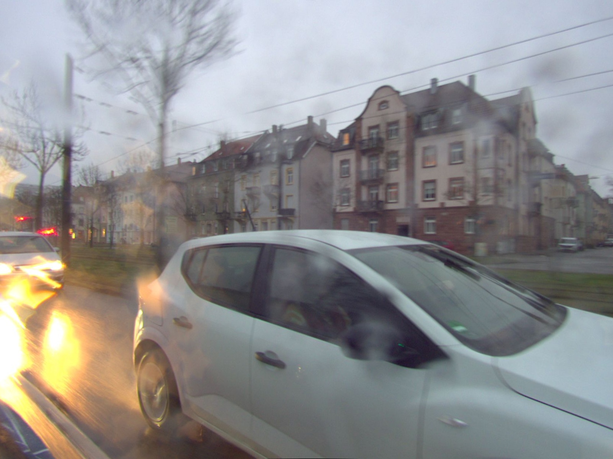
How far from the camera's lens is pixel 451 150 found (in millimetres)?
37598

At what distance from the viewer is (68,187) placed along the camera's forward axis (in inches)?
608

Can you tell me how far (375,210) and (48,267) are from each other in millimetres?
35317

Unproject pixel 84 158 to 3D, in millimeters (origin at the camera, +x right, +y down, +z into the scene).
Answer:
(-12107, -3765, 21170)

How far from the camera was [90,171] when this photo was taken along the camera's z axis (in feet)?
145

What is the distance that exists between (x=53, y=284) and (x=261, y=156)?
48.1 metres

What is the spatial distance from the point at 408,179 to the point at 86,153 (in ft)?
98.4

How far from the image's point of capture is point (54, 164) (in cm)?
2056

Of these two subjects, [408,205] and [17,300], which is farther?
[408,205]

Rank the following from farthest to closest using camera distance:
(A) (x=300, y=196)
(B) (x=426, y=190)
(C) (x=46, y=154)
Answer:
(A) (x=300, y=196) > (B) (x=426, y=190) > (C) (x=46, y=154)

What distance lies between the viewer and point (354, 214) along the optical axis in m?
45.1

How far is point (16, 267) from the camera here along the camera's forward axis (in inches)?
403

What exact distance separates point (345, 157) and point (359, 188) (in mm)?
4592

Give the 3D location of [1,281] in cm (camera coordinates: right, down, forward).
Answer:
(-777, 129, 993)

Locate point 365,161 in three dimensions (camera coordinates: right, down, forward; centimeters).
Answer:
(687, -766, 4381)

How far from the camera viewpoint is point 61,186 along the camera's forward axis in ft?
50.3

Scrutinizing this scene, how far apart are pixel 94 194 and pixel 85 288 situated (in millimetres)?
38442

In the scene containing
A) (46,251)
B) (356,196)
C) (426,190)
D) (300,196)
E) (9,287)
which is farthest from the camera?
(300,196)

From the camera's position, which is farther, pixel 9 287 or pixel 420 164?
pixel 420 164

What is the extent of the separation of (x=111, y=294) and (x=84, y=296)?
62cm

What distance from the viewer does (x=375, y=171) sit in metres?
43.1

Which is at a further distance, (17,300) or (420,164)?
(420,164)

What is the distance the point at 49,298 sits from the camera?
9.81m
